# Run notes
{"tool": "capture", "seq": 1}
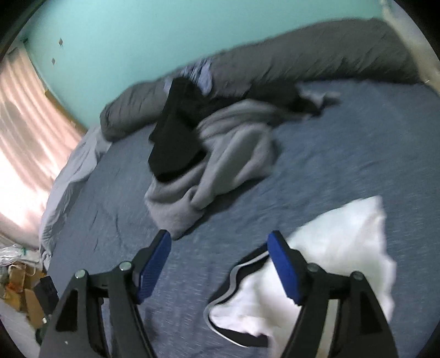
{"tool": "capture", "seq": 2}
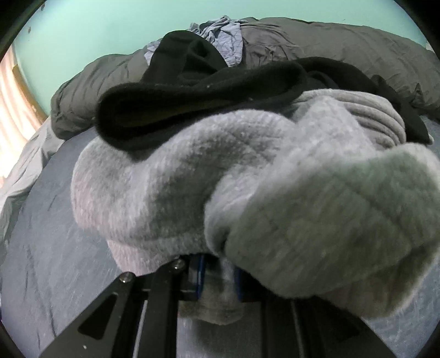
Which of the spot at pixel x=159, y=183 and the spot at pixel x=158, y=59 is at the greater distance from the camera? spot at pixel x=158, y=59
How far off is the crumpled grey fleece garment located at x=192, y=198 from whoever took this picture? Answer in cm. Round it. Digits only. 8
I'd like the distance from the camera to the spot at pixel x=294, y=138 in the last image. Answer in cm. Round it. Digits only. 7
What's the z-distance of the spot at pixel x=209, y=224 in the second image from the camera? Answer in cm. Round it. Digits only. 8
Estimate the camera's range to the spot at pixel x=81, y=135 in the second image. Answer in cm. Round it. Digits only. 49
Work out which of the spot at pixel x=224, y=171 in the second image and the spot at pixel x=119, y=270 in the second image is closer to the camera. spot at pixel x=224, y=171 in the second image
